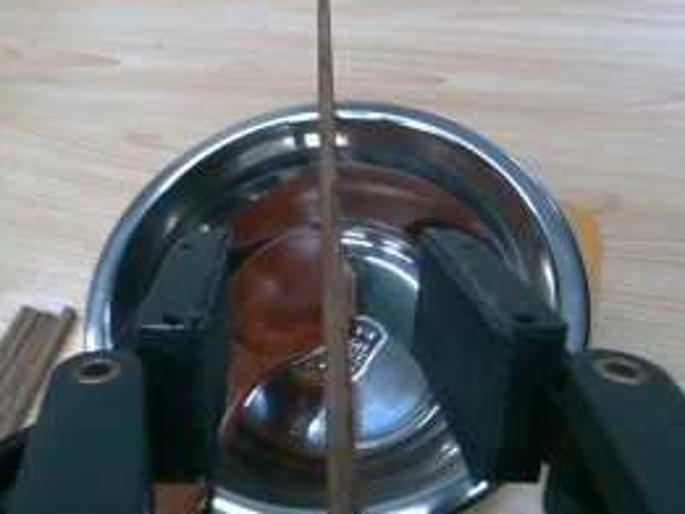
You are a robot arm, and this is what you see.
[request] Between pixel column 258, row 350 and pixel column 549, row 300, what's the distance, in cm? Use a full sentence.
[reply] Pixel column 549, row 300 lies at a distance from pixel column 258, row 350 of about 8.1 centimetres.
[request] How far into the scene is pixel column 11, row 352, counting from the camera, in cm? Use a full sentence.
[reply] Relative to the camera, pixel column 11, row 352 sits at a depth of 20.5 centimetres.
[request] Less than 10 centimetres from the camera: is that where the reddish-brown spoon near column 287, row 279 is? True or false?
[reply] false
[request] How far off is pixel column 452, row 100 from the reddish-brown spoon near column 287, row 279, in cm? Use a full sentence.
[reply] A string stretched from the reddish-brown spoon near column 287, row 279 to pixel column 452, row 100 would measure 12.6 centimetres.
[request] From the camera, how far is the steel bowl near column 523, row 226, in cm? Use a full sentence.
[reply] Looking through the camera, the steel bowl near column 523, row 226 is about 16.8 centimetres away.
